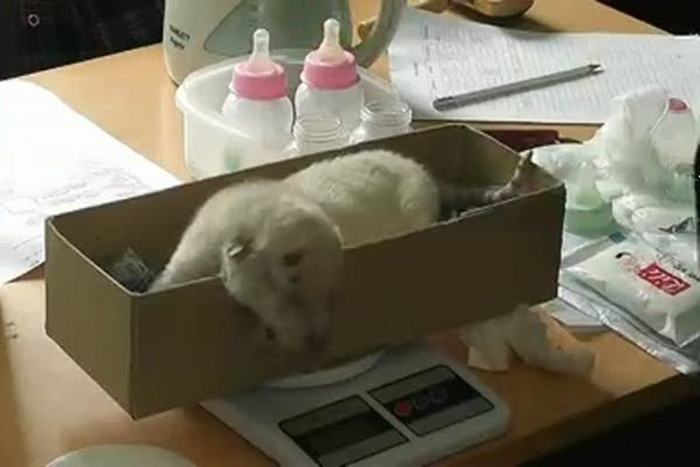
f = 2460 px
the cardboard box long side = 1 ft
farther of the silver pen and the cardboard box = The silver pen
